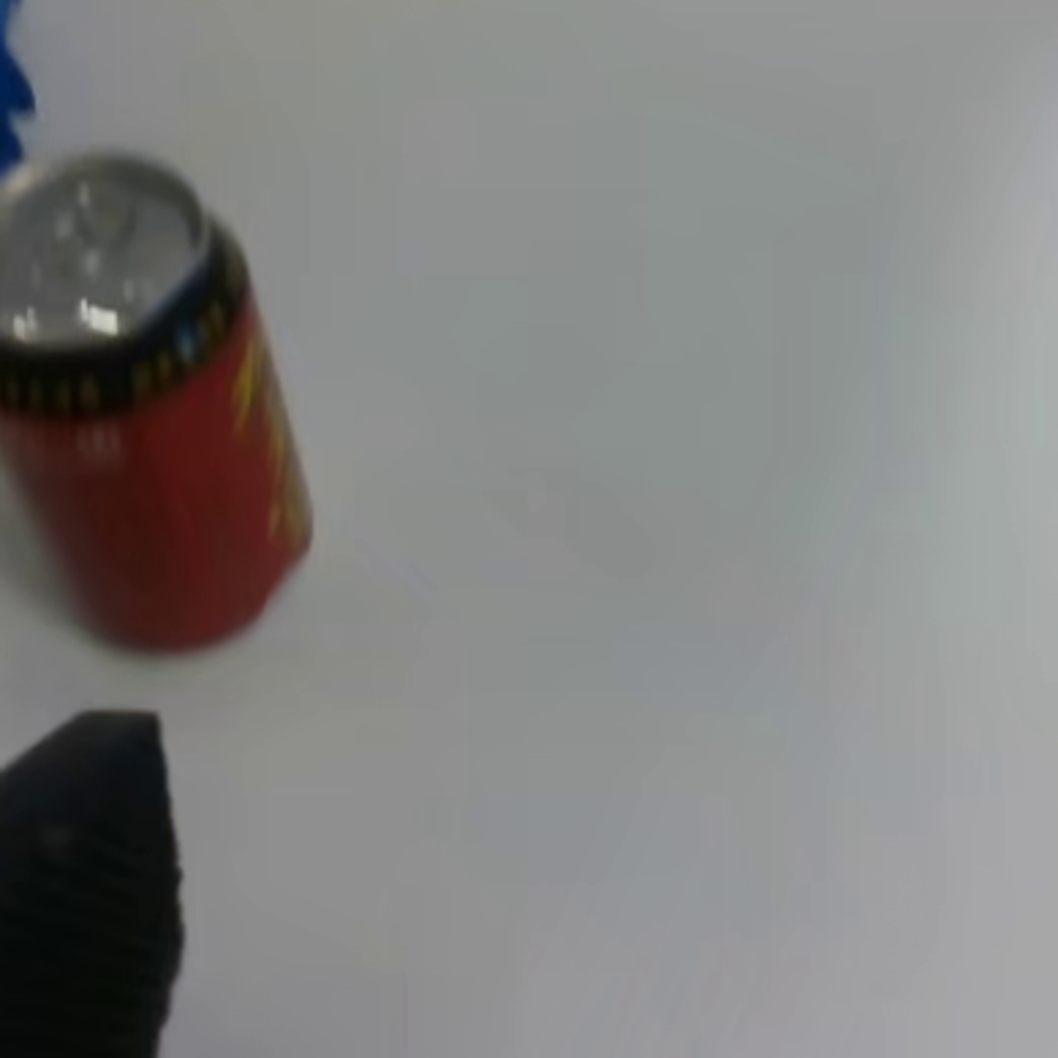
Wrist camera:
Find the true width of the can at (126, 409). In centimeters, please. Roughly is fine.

6 centimeters

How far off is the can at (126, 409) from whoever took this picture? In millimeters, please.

341 millimeters

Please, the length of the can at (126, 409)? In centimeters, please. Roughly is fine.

12 centimeters

